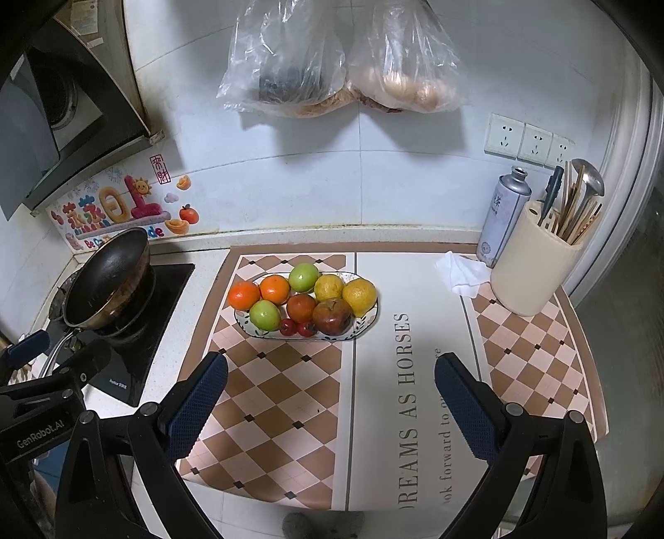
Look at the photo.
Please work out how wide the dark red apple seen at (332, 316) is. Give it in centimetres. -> 6.6 centimetres
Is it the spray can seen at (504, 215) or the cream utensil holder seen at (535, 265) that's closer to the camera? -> the cream utensil holder
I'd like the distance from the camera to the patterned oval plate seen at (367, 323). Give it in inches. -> 17.4 inches
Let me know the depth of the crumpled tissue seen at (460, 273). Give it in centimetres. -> 51.1 centimetres
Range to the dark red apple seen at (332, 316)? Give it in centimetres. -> 41.1 centimetres
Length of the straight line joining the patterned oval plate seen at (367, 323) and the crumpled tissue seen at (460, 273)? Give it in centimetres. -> 24.7 centimetres
